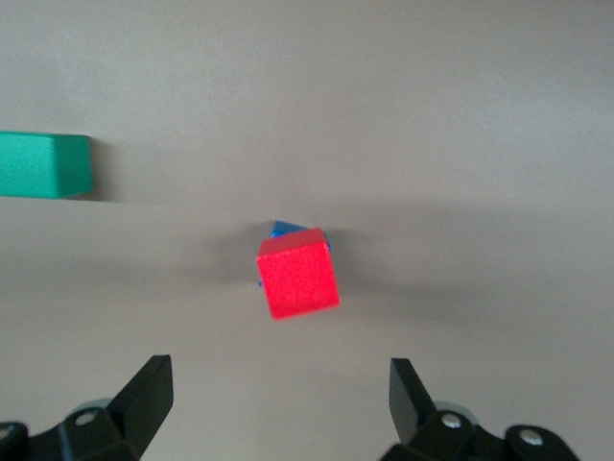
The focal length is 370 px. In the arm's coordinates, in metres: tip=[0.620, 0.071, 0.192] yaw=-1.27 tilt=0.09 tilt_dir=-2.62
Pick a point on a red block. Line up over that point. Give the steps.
Red block: at (293, 261)
Spot straight below the gripper: (289, 289)
Offset right in the image ≈ 0.002 m
Offset up in the image ≈ 0.020 m
Image right, in the arm's axes = (cos(yaw), sin(yaw)) = (cos(-1.27), sin(-1.27)) = (0.296, -0.955)
Image up, in the arm's axes = (-sin(yaw), cos(yaw)) = (0.955, 0.296)
Move = offset right · image right + offset up · image up = 0.002 · (0.296, -0.955) + 0.020 · (0.955, 0.296) = (0.020, 0.004) m
New position = tip + move = (0.620, 0.071) + (0.020, 0.004) = (0.640, 0.075) m
Distance to move = √(0.020² + 0.004²) = 0.02040 m
Already lined up (within 0.02 m)? 0.02040 ≥ 0.02, so no
